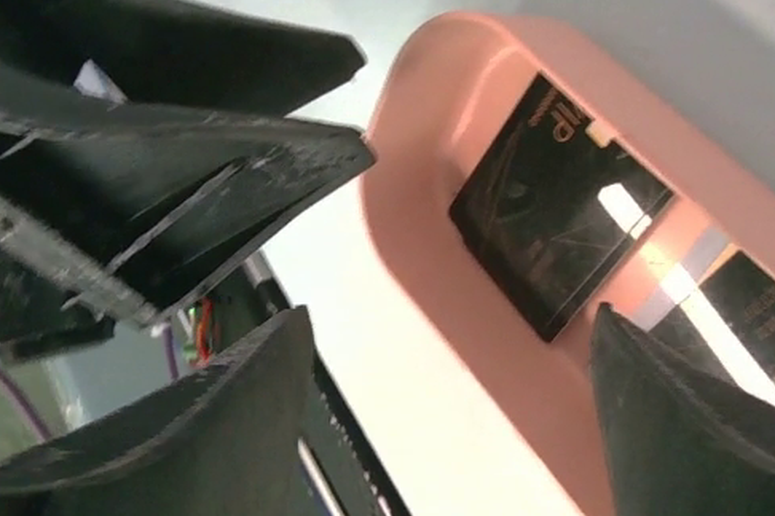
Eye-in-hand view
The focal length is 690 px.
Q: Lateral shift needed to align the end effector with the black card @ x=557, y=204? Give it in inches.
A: 1.4 inches right, more or less.
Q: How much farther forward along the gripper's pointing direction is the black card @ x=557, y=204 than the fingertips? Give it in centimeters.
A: The black card @ x=557, y=204: 7.4 centimeters.
